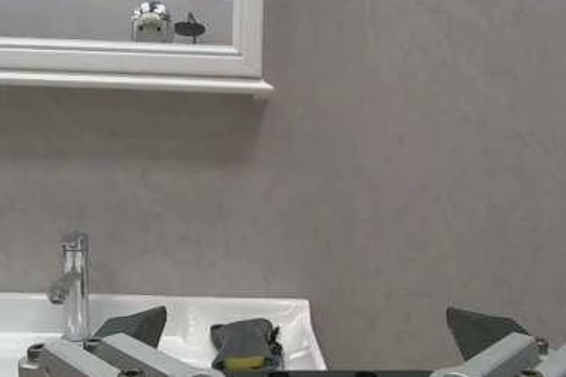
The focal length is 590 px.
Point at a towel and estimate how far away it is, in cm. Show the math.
Position in the image: (247, 342)
Endpoints: (215, 348), (280, 342)
Size in pixels = sqrt((280 - 215)^2 + (348 - 342)^2) = 65 px
True size: about 10.4 cm
Depth = focal length * true size / size in pixels = 590 * 10.4 / 65 = 94.4 cm
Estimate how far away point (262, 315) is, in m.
1.039
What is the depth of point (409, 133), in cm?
106.9
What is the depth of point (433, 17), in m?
1.061
